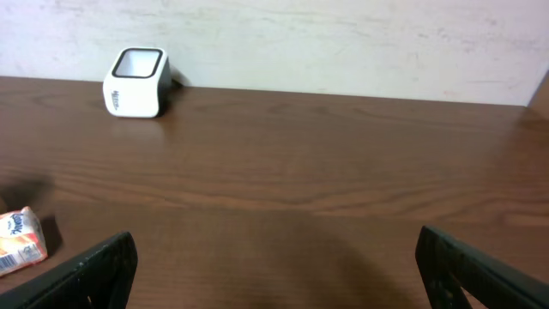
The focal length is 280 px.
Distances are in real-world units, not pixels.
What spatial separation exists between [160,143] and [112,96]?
121 mm

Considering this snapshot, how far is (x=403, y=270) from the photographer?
25.7cm

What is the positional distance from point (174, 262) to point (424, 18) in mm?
552

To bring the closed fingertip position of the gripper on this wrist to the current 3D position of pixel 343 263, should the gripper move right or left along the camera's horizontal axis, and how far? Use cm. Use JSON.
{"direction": "right", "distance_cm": 6.8}

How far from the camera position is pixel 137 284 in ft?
0.779

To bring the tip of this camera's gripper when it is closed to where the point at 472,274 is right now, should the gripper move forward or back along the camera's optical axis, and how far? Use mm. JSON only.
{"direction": "back", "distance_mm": 25}

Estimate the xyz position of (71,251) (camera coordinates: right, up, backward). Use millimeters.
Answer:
(-189, -93, -260)

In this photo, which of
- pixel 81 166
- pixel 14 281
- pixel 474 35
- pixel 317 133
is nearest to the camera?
pixel 14 281

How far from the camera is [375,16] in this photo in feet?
1.623

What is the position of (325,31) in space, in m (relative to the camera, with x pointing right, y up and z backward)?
(0.099, 0.225, -0.512)

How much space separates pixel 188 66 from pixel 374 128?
14.89 inches

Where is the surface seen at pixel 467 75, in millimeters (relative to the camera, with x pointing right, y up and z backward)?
(388, 155, -546)

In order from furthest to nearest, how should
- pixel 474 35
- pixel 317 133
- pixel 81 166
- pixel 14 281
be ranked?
pixel 474 35
pixel 317 133
pixel 81 166
pixel 14 281

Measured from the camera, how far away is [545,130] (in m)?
0.496

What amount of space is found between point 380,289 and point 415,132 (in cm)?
30.9

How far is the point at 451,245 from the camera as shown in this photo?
0.255ft

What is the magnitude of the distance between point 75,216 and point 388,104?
0.538 m

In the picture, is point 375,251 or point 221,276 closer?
point 221,276

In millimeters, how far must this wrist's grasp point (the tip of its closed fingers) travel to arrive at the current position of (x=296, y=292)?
166

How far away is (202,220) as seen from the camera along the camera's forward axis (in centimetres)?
29.7

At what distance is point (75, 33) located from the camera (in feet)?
1.748

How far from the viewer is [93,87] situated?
0.560 metres

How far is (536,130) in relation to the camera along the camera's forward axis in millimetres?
494

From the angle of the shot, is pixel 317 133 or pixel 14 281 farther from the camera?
pixel 317 133

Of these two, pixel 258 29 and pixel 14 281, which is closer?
pixel 14 281

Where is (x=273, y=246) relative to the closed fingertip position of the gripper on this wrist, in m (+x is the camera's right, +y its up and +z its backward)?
(0.001, -0.057, -0.179)

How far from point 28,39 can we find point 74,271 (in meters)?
0.690
